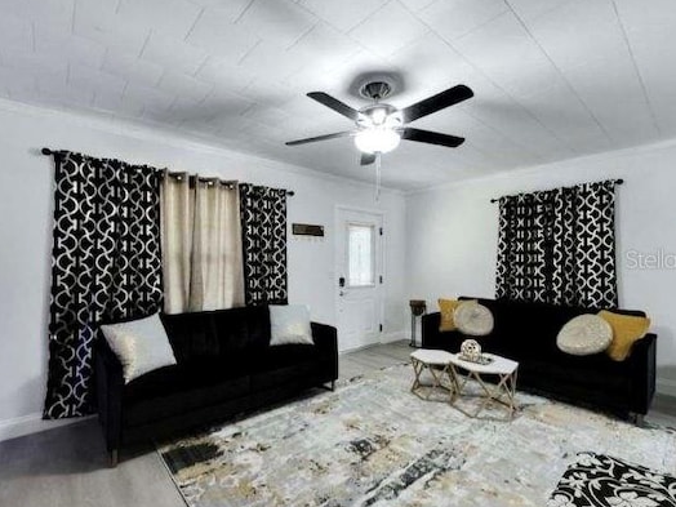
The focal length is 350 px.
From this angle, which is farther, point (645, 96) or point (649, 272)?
point (649, 272)

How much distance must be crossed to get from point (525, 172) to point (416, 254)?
1883mm

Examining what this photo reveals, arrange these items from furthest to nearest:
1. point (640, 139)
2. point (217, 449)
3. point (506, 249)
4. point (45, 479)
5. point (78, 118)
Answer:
point (506, 249)
point (640, 139)
point (78, 118)
point (217, 449)
point (45, 479)

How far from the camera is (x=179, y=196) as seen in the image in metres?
3.30

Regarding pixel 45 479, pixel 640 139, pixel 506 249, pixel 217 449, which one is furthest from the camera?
pixel 506 249

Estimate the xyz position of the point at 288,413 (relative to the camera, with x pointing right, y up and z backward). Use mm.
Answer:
(-420, -1328, -2892)

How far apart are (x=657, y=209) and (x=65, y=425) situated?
5.70m

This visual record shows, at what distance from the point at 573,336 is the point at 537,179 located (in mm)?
2034

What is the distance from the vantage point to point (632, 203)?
385 cm

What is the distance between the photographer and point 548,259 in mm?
4216

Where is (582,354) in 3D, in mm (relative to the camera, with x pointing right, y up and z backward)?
(2120, -881, -3201)

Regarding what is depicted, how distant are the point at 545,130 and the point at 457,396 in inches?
99.1

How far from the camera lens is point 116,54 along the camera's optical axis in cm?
203

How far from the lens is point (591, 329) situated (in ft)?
10.7

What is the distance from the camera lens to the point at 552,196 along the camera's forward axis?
4243mm

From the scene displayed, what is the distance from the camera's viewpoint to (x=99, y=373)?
2.43 meters

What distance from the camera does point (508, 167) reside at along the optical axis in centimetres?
446

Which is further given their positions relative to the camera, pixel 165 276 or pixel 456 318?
pixel 456 318

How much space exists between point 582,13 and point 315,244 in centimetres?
329

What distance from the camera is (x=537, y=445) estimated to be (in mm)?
2484

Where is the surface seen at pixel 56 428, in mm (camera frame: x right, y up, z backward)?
(-2173, -1351, -2579)

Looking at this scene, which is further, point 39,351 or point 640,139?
point 640,139

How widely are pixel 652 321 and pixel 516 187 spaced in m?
1.99
